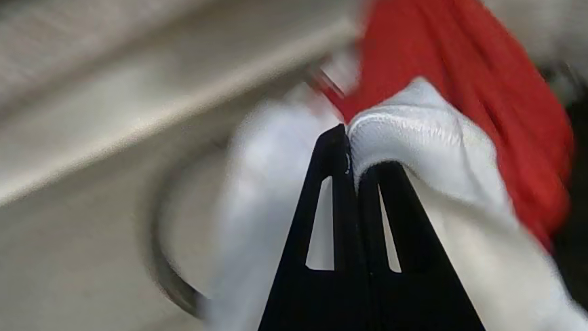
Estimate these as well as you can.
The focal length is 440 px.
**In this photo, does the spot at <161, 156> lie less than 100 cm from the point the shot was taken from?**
Yes

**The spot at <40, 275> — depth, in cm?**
I'd say 70.9 cm.

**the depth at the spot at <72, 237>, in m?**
Its depth is about 0.710 m.

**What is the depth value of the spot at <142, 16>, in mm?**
The camera is 434 mm from the spot at <142, 16>.

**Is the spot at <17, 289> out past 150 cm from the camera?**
No

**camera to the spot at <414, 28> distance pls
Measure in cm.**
That's 26.0 cm.

